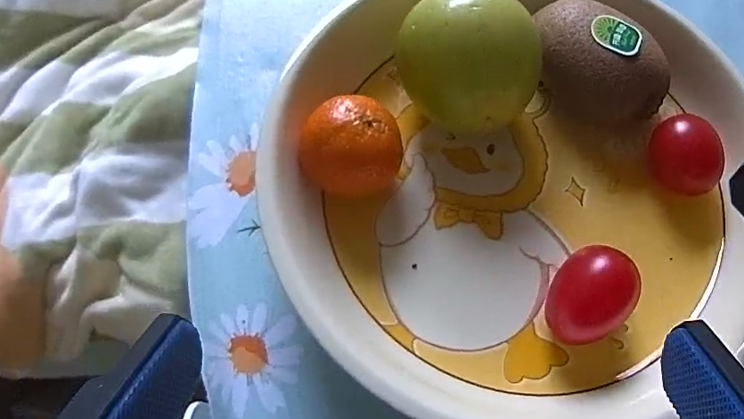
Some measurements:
Tell me which of the cream plate and the small mandarin sits nearer to the lens.
Answer:
The cream plate.
I'm wondering whether the small mandarin is less wide than 0.7 inches. True or false?
Answer:
False.
Could you estimate how far the green apple is from the camera? A rough figure will do. Say it as you would aloud.
Answer:
Seven inches.
What's the camera depth reading for the kiwi? A rough figure will do. Say it as you would aloud.
Answer:
Eight inches.
